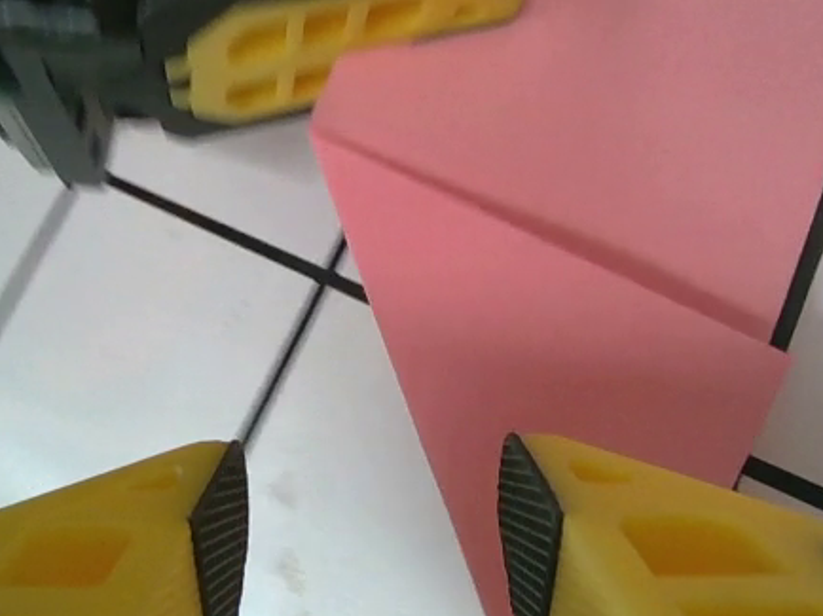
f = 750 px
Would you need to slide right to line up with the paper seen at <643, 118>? Yes.
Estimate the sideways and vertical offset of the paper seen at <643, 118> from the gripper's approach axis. The gripper should go 2.0 in to the right and 0.9 in up.
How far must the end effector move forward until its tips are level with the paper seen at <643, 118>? About 2.6 in, forward only.
